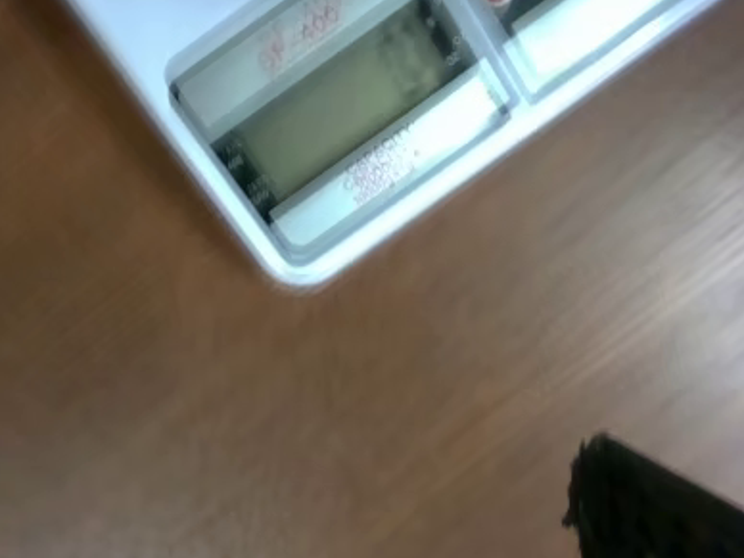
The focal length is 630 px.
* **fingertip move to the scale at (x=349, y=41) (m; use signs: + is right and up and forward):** [+0.015, +0.050, +0.088]
